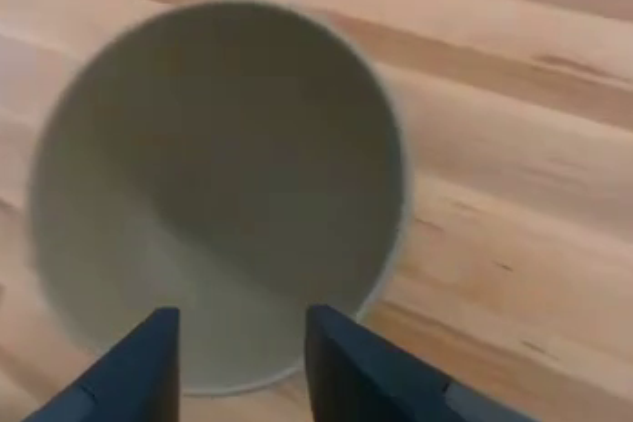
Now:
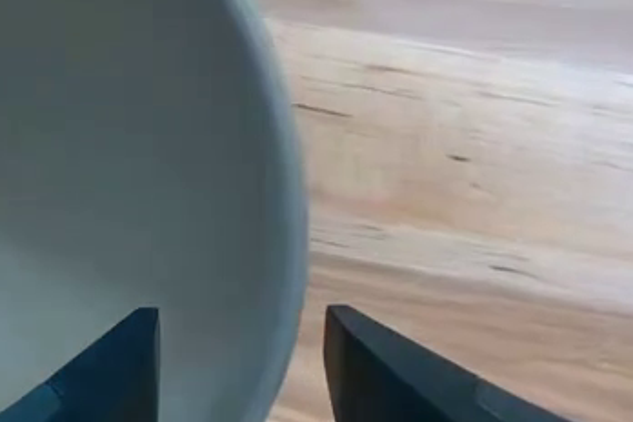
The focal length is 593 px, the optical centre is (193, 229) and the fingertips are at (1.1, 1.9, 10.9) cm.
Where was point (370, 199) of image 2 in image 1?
[448, 282]
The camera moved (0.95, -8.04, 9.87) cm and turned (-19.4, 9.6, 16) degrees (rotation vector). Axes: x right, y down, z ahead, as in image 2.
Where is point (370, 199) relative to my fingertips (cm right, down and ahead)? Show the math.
In image 1: (448, 282)
Lens distortion: small
Corrected for the turn = (448, 282) rotated by (19.4, -9.6, -16) degrees = (323, 24)
Disparity in y = 24 - 199 = -175 px
Pixels from centre = 24 - 229 = -205 px
Depth = (focal length * move down - pixels from centre * move ahead) / disparity = (593 * (-8.04) - (-205) * 9.87) / (-175) = (-4767.72 - (-2023.35)) / (-175) = -2744.37 / (-175) = 15.7 cm
Right of the camera = (x - centre x) * depth / focal length = (370 - 193) * 15.7 / 593 = 4.7 cm
Down from the camera = (y - centre y) * depth / focal length = (199 - 229) * 15.7 / 593 = -0.8 cm
From the fingertips = (right, down, depth) - fingertips = (4.7, -0.8, 15.7) - (1.1, 1.9, 10.9) = (3.6, -2.7, 4.8) cm
Between the fingers? no
